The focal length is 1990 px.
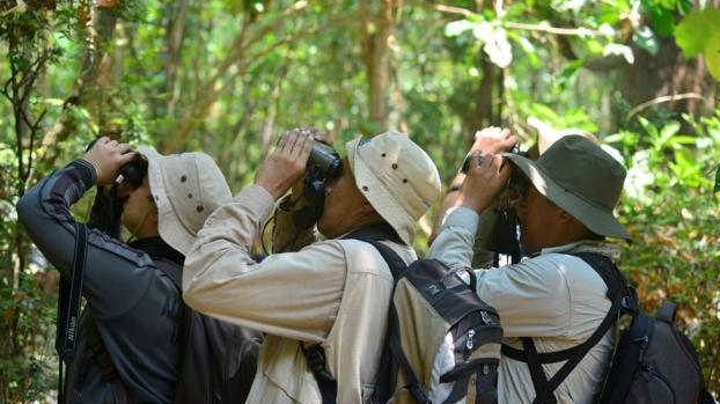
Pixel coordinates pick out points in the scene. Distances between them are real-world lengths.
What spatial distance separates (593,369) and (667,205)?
19.1 ft

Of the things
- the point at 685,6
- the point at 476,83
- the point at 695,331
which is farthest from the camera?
the point at 476,83

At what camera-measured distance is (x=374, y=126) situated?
1470 centimetres

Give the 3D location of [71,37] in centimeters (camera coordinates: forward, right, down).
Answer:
(916, -133, -76)

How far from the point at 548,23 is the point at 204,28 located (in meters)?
9.58

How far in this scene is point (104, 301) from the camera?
6.21 metres

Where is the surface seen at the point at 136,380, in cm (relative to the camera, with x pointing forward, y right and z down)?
(625, -70, 56)

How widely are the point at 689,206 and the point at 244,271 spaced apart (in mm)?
6490

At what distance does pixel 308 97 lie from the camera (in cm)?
2669

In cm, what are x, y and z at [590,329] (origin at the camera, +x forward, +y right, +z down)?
(636, 74, 41)

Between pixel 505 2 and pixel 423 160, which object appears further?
pixel 505 2

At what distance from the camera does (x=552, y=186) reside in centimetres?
691

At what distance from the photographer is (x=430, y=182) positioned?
6414 millimetres

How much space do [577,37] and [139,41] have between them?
751 centimetres

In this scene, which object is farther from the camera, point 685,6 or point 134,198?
point 685,6

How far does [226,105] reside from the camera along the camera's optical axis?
27048 mm

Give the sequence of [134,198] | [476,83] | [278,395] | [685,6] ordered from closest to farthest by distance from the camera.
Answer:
1. [278,395]
2. [134,198]
3. [685,6]
4. [476,83]

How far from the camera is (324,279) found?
5.69 m

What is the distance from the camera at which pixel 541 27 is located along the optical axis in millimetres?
14033

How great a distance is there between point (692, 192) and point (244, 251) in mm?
7454

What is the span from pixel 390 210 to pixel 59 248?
1.04 meters

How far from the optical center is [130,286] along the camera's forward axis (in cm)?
627

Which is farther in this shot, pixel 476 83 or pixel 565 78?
pixel 476 83
